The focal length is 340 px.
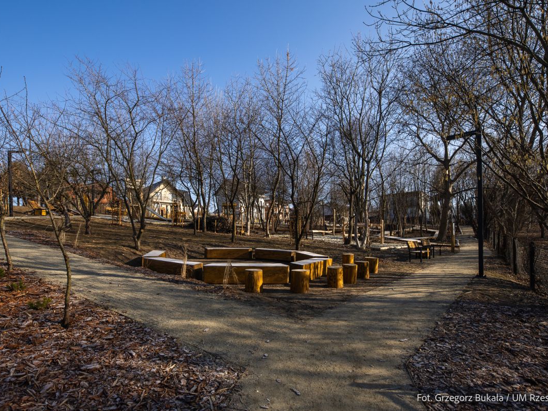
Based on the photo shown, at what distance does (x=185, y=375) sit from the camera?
3.46 m

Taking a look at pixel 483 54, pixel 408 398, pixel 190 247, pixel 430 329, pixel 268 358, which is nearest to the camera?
pixel 408 398

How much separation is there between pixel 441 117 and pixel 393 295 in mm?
4437

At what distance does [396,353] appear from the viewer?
4.11m

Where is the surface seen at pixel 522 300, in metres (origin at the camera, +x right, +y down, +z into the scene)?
(4.91, 1.88, 6.60)

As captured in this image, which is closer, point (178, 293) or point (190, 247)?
point (178, 293)

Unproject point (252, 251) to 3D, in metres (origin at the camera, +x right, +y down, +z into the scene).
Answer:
(-0.83, 1.78, 12.93)

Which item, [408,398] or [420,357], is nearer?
[408,398]

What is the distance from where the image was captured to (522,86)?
6.25 m

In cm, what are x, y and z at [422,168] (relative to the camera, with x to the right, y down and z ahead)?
(1659, -408, 3739)

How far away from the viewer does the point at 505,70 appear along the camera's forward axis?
6.43m

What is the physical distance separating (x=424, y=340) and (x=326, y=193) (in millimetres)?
32594

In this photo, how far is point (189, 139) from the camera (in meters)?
19.0

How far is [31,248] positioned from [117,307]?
6.01 m

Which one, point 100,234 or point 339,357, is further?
point 100,234

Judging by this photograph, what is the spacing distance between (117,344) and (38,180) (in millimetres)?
2471

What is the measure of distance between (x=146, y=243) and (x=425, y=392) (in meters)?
11.7

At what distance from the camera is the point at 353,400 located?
3098 mm

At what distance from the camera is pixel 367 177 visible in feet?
59.0

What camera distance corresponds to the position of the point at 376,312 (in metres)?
5.95

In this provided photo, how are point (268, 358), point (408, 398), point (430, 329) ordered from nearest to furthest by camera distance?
point (408, 398)
point (268, 358)
point (430, 329)

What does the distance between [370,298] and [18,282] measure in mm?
6547

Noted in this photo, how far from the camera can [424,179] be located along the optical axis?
38.0 m
